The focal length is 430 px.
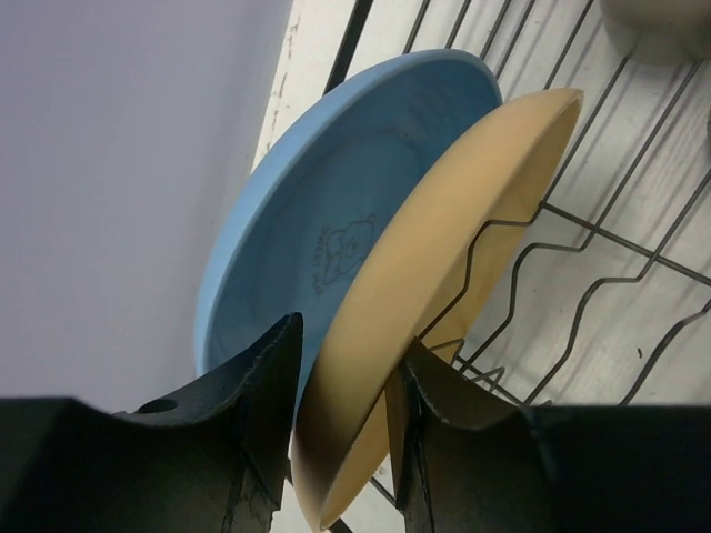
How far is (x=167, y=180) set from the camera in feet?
1.338

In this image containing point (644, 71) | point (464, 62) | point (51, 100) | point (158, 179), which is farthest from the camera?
point (158, 179)

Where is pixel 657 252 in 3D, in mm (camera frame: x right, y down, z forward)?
(156, -9, 227)

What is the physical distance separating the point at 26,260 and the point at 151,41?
0.671ft

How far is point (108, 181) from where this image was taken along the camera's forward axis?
0.368 meters

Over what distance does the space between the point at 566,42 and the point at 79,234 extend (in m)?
0.395

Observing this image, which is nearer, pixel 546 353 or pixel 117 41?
pixel 546 353

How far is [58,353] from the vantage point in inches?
15.76

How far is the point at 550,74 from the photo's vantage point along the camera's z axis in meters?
0.256

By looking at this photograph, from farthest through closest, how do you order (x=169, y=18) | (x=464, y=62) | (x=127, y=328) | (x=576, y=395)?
(x=127, y=328) → (x=169, y=18) → (x=576, y=395) → (x=464, y=62)

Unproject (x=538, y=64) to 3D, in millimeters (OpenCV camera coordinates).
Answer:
(106, -124, 259)

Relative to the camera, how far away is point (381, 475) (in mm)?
351

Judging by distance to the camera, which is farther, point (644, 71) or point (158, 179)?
point (158, 179)

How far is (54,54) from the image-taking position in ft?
1.000

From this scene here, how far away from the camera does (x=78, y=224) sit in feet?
1.199

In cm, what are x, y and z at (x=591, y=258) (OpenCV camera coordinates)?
(13.2, -0.7, 24.7)

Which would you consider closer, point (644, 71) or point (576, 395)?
point (644, 71)

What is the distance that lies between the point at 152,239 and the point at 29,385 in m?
0.172

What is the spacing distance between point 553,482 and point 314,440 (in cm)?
9.5

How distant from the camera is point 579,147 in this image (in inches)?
9.79

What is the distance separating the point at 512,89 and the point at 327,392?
237 millimetres

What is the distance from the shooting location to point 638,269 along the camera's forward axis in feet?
0.769

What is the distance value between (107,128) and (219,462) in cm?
37.0
